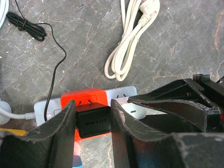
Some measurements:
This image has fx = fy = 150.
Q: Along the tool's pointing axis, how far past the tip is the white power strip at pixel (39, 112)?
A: about 37 mm
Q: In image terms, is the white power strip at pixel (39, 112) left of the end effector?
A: yep
